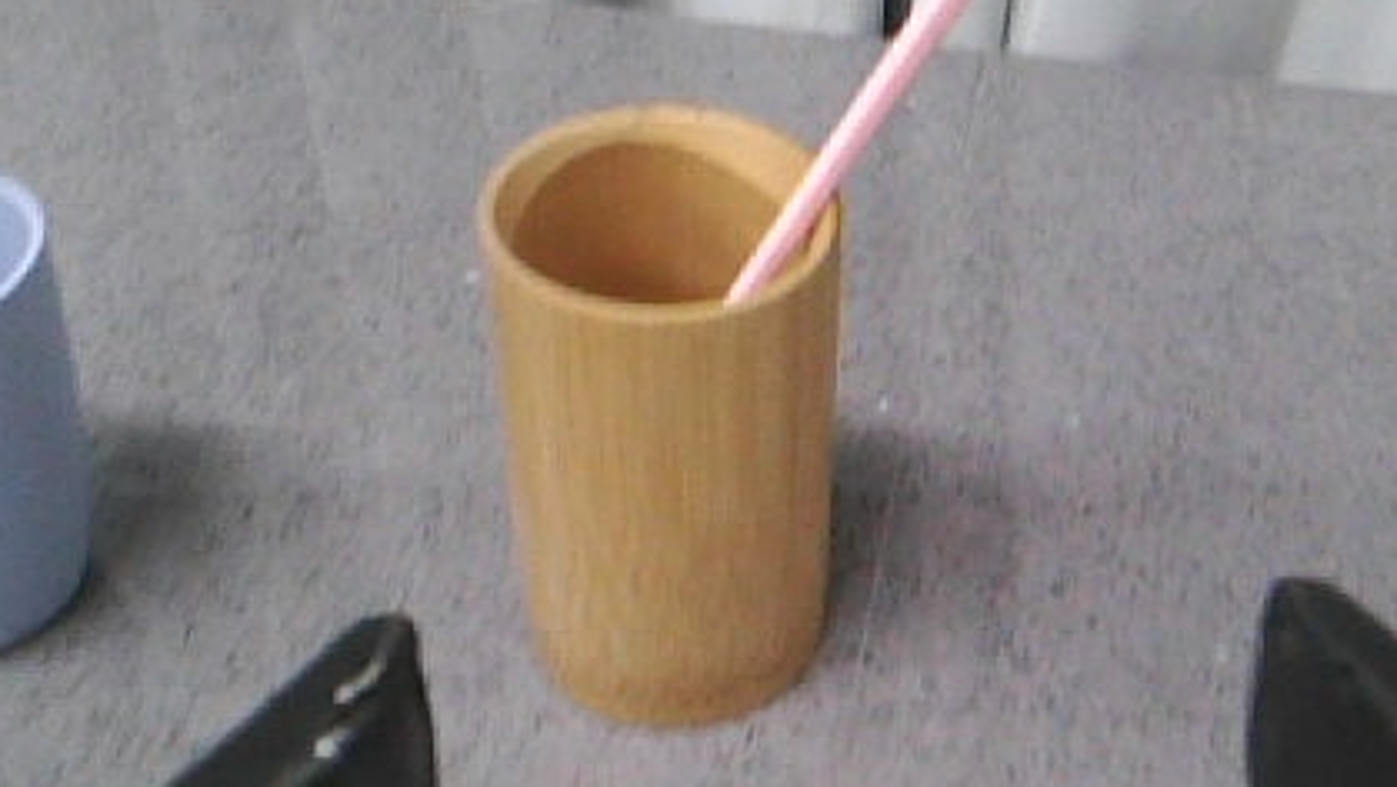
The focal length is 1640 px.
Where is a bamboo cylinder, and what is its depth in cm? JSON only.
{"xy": [665, 408], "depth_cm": 33.8}
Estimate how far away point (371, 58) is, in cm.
66.7
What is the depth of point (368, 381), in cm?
50.8
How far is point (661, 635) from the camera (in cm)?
38.1
